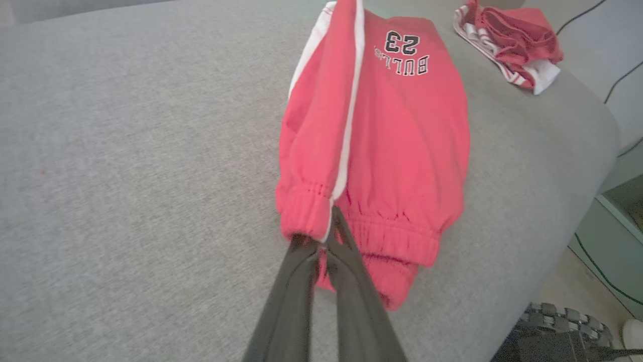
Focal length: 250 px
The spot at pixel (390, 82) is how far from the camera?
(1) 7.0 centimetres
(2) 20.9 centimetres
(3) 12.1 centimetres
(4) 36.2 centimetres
2
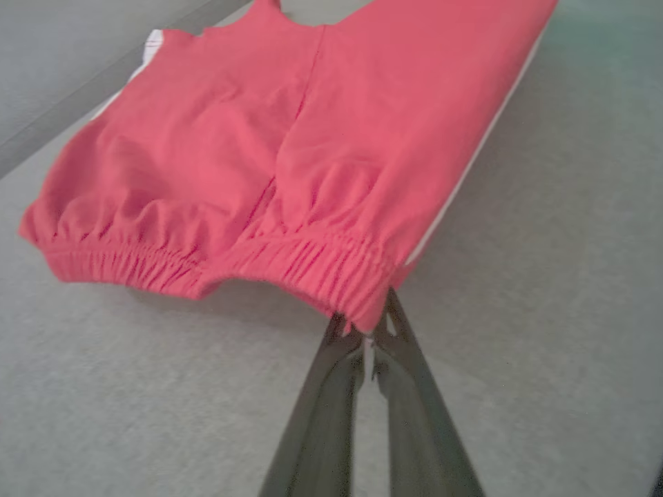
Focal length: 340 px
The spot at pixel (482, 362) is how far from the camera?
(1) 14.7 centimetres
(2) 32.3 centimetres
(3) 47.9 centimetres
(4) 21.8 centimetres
1
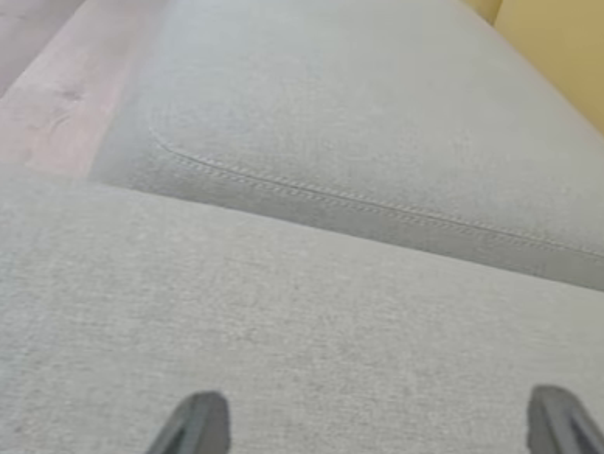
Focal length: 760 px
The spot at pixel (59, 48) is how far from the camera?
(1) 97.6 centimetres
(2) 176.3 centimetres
2
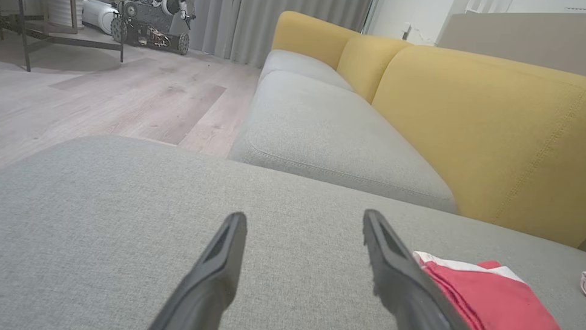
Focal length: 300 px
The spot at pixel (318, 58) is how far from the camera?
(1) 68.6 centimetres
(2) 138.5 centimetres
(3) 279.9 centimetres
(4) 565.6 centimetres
3
